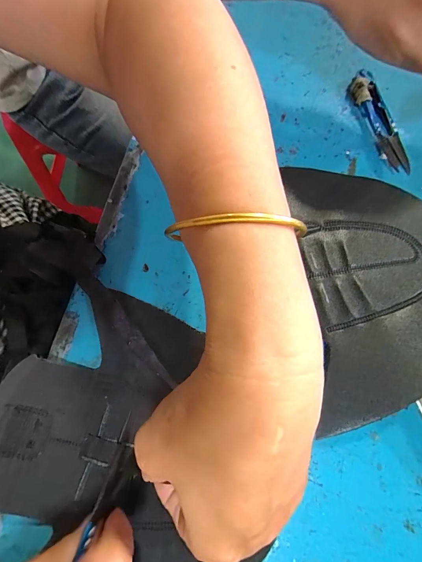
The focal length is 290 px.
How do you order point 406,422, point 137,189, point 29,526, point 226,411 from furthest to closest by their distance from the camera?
point 137,189 → point 406,422 → point 29,526 → point 226,411

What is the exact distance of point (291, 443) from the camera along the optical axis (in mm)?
97

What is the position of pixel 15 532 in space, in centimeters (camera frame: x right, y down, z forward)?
(-11.7, 15.0, 16.3)

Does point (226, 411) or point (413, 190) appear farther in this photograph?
point (413, 190)

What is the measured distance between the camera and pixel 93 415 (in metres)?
0.18

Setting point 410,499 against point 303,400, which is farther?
point 410,499

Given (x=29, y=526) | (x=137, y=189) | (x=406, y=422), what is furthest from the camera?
(x=137, y=189)

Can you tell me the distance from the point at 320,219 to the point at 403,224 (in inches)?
2.54

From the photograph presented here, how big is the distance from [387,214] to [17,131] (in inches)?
29.64

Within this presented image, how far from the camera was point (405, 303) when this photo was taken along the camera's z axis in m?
0.21

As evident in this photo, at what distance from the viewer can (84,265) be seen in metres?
0.20

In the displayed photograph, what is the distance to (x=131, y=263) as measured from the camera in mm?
222

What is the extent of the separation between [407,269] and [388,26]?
162 millimetres

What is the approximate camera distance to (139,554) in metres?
0.16

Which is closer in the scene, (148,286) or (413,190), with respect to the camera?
(148,286)

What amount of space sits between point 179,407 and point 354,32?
27.6cm

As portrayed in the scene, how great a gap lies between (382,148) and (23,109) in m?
0.56

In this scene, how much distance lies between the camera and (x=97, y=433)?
0.18 metres

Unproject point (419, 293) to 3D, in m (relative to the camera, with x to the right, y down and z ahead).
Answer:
(0.148, 0.009, 0.215)

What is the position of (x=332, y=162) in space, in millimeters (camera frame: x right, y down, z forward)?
(104, -102, 263)

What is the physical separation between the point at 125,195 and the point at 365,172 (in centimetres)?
20.2

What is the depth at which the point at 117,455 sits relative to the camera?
177mm

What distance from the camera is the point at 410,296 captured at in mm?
213
